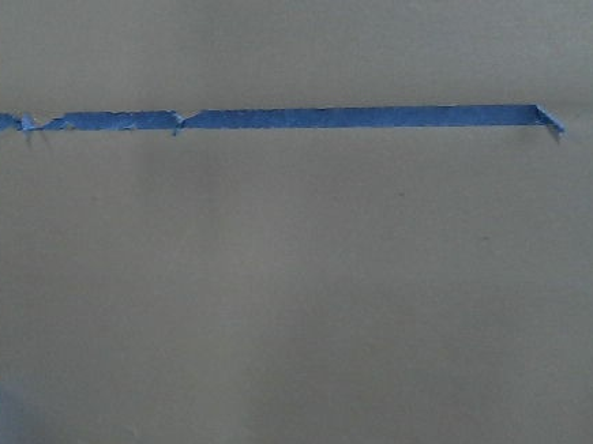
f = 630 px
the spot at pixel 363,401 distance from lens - 30.8 cm
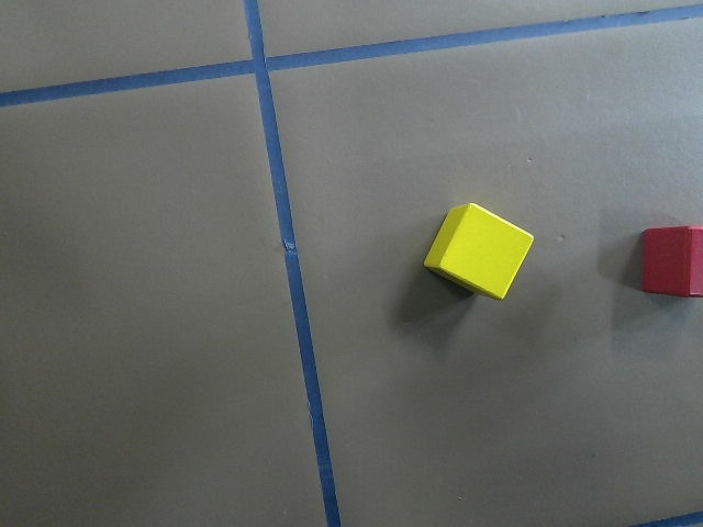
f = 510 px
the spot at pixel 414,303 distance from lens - 38.2 cm
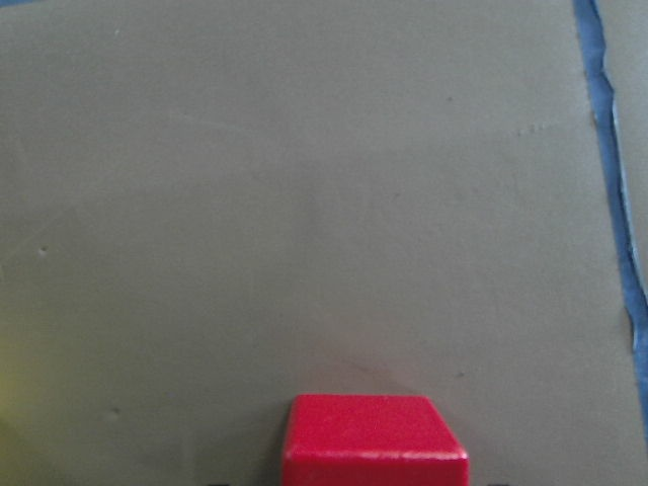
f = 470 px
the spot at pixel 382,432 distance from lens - 13.8 cm
